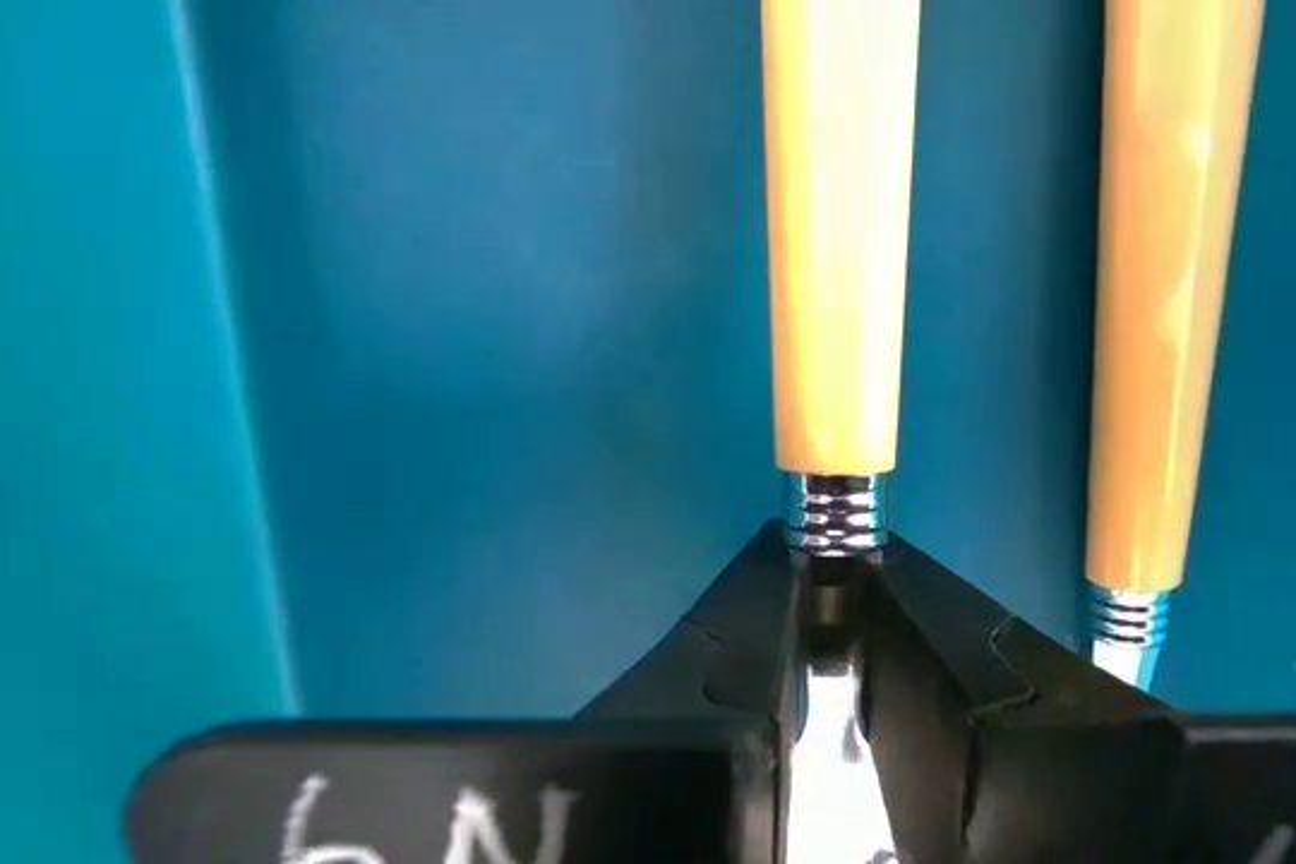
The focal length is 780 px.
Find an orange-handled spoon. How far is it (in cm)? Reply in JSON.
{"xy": [836, 241], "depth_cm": 8.4}
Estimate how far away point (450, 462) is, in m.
0.12
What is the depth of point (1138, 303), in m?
0.10
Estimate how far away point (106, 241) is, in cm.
8.9
